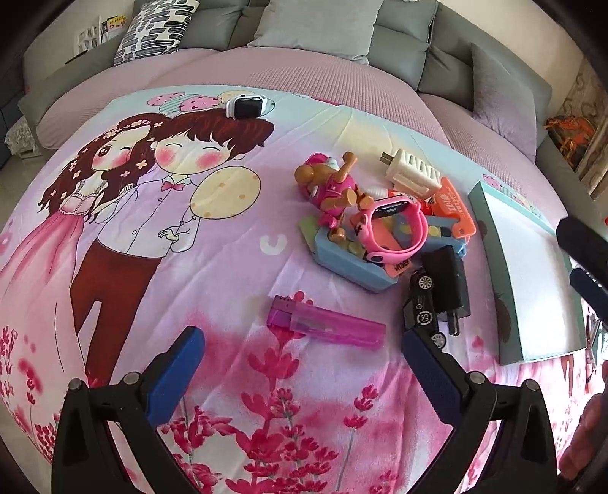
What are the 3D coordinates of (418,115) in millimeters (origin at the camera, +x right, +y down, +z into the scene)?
(253, -322, 393)

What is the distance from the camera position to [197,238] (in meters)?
0.17

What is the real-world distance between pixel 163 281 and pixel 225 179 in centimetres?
10.9

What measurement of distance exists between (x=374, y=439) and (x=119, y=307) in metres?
0.20

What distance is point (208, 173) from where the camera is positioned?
199mm

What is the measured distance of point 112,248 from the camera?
0.15 metres

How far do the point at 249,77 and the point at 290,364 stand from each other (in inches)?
19.58

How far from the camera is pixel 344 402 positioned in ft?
0.41

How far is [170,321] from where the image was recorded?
0.13 meters

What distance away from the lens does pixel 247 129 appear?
0.24 m

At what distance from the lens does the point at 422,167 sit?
0.19 metres

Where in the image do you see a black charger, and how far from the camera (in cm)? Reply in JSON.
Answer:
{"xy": [448, 285], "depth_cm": 14.4}

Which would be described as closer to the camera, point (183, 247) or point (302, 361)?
point (302, 361)

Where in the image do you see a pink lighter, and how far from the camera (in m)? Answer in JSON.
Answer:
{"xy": [326, 322], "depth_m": 0.143}

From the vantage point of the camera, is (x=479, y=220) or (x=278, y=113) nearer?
(x=479, y=220)

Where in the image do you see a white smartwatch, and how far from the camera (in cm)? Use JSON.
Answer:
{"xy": [246, 106], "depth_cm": 24.0}

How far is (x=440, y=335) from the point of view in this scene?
128mm

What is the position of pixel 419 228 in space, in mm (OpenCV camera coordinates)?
(90, -26, 164)

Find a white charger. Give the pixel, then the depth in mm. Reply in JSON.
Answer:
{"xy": [412, 173], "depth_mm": 191}

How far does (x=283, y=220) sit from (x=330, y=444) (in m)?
0.17

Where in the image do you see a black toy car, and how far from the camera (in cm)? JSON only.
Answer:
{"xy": [422, 308], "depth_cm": 14.3}

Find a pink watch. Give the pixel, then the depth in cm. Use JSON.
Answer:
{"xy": [391, 224], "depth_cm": 18.8}

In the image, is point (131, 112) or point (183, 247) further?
point (131, 112)
